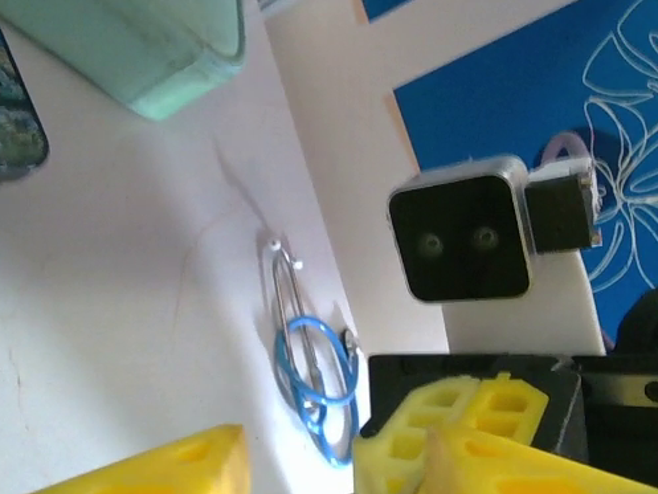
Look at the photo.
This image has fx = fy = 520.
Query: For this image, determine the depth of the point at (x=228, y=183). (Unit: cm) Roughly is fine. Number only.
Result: 52
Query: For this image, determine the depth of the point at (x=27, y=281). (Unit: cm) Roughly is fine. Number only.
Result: 29
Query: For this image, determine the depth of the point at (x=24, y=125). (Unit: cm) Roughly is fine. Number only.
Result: 22
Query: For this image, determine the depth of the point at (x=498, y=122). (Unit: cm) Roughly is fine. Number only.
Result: 69
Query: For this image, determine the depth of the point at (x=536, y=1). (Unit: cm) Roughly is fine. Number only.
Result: 68
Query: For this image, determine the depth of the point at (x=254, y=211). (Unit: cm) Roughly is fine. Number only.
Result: 54
